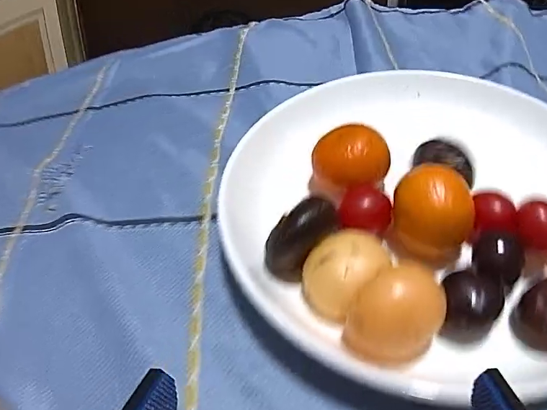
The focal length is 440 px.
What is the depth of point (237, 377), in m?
0.205
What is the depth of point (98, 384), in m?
0.202
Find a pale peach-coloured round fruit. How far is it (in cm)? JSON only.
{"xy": [395, 318], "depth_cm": 17.5}
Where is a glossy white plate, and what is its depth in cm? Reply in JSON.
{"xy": [523, 145], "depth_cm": 29.5}
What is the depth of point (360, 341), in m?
0.180
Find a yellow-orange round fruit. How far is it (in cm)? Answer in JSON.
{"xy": [351, 155], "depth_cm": 24.1}
